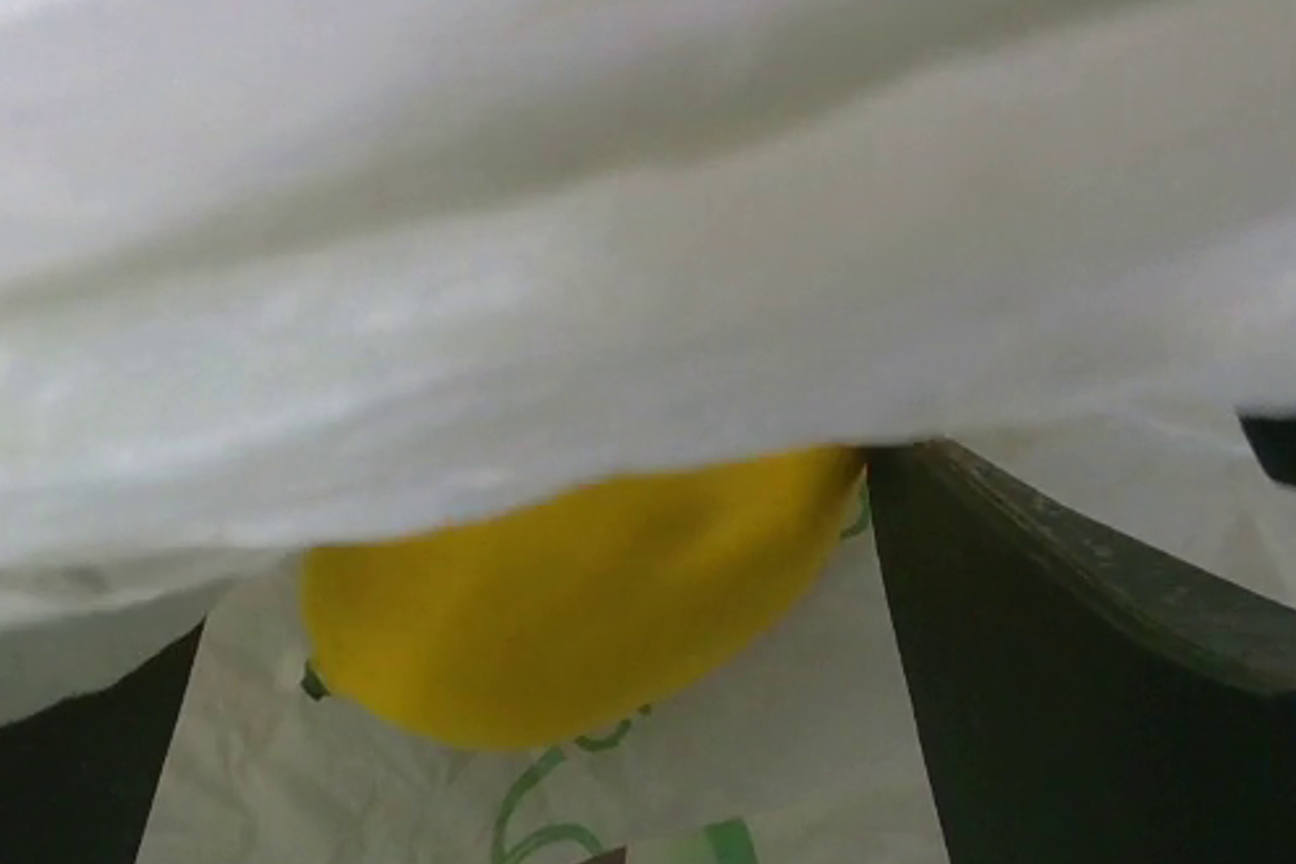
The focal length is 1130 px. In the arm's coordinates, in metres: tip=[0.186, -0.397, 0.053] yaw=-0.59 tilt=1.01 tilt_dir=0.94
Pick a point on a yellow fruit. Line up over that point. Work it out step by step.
Yellow fruit: at (504, 629)
Going straight down, the gripper lands at: (544, 437)
Gap right in the picture ≈ -0.004 m
Gap up in the picture ≈ -0.022 m
Picture right, in the arm's axes = (cos(yaw), sin(yaw)) = (cos(-0.59), sin(-0.59)) = (0.831, -0.556)
Picture up, in the arm's axes = (-sin(yaw), cos(yaw)) = (0.556, 0.831)
Move = gap right × picture right + gap up × picture up = -0.004 × (0.831, -0.556) + (-0.022) × (0.556, 0.831) = (-0.016, -0.016) m
New position = tip + move = (0.186, -0.397) + (-0.016, -0.016) = (0.170, -0.413) m
Distance to move = √((-0.016)² + (-0.016)²) = 0.023 m
Lined up before moving (within 0.02 m)? 0.023 ≥ 0.02, so no
